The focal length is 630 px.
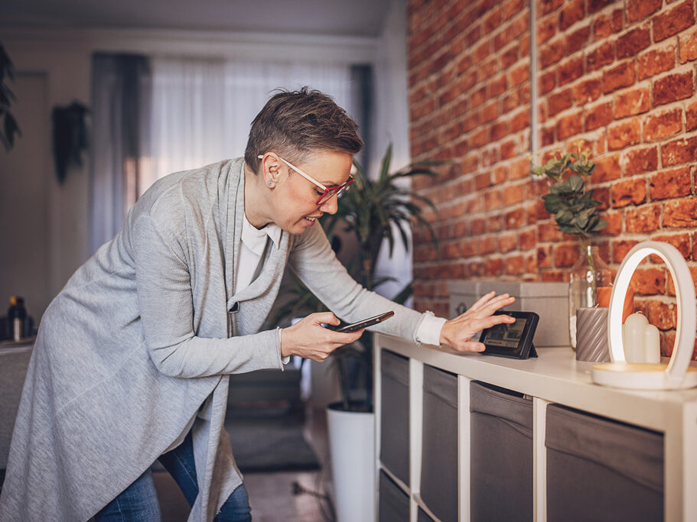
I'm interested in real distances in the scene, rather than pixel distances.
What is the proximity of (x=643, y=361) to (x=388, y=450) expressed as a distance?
106 cm

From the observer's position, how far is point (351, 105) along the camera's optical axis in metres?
6.24

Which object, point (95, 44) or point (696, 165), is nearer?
point (696, 165)

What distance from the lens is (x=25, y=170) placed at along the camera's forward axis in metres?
5.87

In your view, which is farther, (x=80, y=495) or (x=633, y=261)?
(x=80, y=495)

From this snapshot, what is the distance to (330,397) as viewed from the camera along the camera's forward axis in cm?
534

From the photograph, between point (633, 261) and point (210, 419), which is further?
point (210, 419)

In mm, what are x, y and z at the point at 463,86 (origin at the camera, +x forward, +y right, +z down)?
(2751, 503, -764)

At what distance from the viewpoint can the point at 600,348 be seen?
139cm

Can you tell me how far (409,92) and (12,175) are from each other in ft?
13.8

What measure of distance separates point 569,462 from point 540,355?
498mm

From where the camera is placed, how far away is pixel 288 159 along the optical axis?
1480 millimetres

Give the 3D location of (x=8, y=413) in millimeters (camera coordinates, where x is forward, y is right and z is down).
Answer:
(2172, -1169, 523)

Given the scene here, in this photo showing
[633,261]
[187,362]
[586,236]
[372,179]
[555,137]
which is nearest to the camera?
[633,261]

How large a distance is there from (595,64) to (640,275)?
643mm

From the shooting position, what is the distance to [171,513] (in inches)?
86.5

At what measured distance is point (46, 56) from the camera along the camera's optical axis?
19.1ft

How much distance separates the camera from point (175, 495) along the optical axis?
235 centimetres

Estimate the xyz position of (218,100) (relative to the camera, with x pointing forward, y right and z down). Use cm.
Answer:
(601, -124, -153)

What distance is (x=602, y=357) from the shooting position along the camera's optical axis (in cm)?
139

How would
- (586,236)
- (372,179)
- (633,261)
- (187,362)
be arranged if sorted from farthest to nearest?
(372,179) → (586,236) → (187,362) → (633,261)

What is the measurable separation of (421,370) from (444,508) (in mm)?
402

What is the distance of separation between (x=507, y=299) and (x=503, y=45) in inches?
51.3
